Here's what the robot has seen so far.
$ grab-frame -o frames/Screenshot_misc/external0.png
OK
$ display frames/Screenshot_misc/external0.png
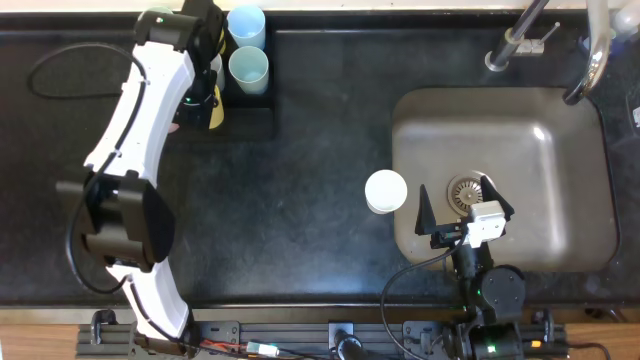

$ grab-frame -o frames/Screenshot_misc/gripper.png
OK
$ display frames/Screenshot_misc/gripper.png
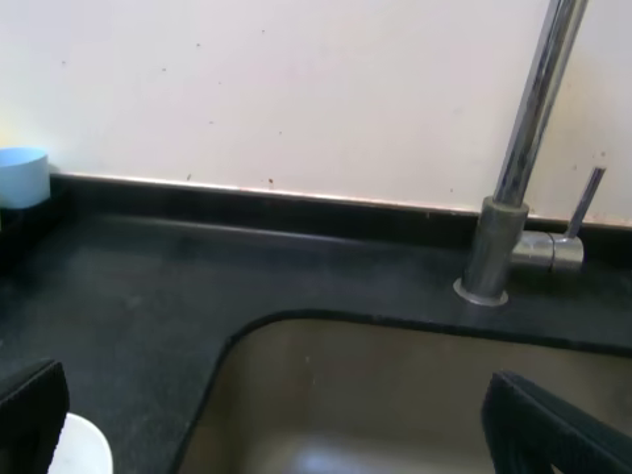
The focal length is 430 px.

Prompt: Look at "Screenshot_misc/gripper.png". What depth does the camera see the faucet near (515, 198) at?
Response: 38.5 cm

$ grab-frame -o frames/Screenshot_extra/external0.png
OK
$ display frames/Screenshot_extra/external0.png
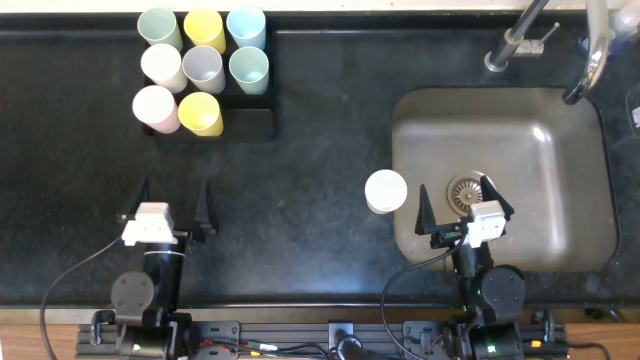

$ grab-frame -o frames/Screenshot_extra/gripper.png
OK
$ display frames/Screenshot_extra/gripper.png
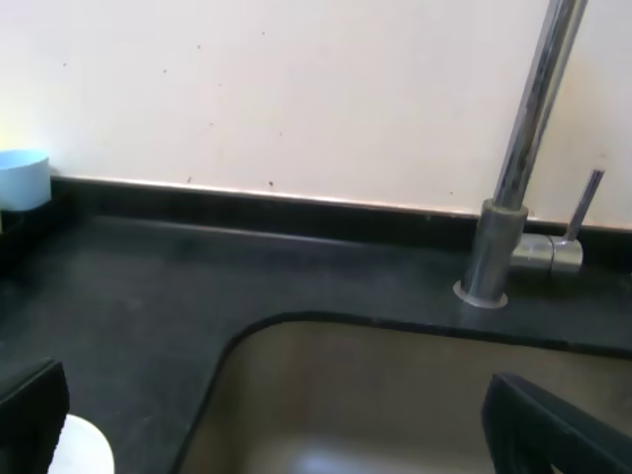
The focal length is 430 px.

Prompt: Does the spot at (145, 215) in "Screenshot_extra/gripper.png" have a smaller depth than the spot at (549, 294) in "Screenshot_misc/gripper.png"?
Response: No

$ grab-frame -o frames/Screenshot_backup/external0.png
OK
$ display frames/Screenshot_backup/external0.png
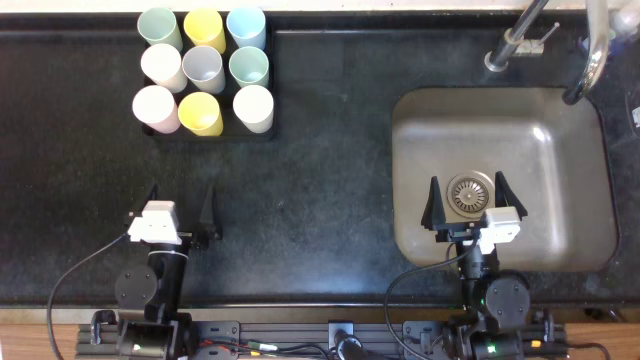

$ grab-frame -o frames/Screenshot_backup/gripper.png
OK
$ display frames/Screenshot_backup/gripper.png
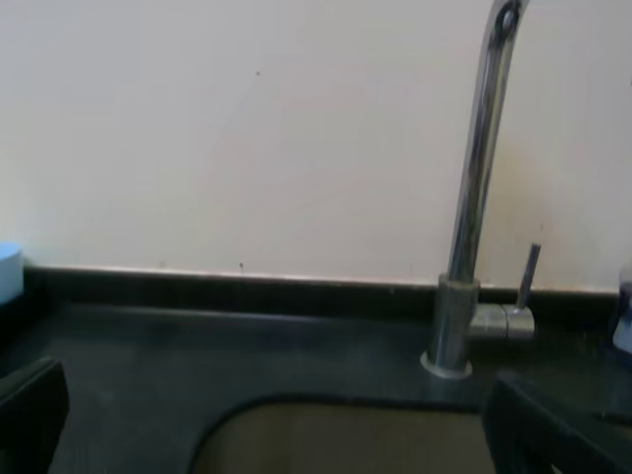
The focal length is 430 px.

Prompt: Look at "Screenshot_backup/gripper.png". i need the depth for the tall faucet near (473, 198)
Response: 41.1 cm

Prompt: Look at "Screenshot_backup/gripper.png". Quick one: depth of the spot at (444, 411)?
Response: 39.6 cm

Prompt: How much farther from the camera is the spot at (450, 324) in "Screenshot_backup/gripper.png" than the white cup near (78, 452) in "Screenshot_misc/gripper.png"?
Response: 17.2 cm

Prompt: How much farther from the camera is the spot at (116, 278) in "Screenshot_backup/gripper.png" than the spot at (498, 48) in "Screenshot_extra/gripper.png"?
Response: 8.5 cm

